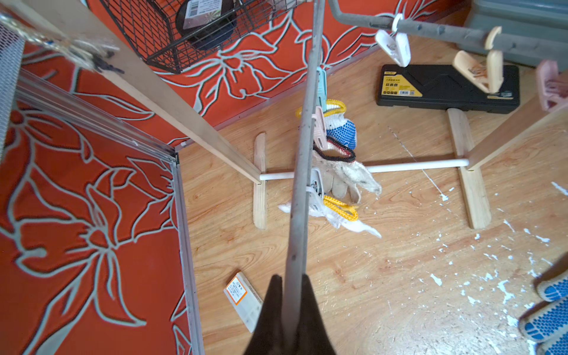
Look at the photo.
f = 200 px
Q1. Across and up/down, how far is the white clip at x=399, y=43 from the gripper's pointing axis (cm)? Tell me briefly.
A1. Shift 12.0 cm right and 10.7 cm up.

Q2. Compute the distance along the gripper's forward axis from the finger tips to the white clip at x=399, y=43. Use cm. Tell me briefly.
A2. Something like 18.5 cm.

